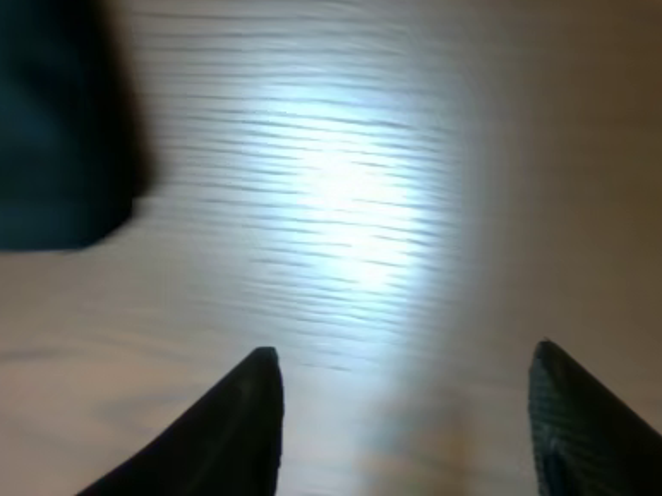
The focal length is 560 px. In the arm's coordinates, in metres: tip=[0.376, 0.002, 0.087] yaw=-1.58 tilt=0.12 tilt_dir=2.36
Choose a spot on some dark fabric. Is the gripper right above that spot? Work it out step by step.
Dark fabric: at (0, 169)
Where the gripper would land: (428, 140)
Offset right in the picture ≈ -0.156 m
Offset up in the picture ≈ -0.017 m
Picture right, in the arm's axes = (cos(yaw), sin(yaw)) = (cos(-1.58), sin(-1.58)) = (-0.009, -1.000)
Picture up, in the arm's axes = (-sin(yaw), cos(yaw)) = (1.000, -0.009)
Move = offset right · picture right + offset up · picture up = -0.156 · (-0.009, -1.000) + (-0.017) · (1.000, -0.009) = (-0.016, 0.156) m
Goal = tip + move = (0.376, 0.002) + (-0.016, 0.156) = (0.360, 0.158) m
Distance to move = √((-0.016)² + 0.156²) = 0.157 m
Lined up (within 0.02 m)? 0.157 ≥ 0.02, so no
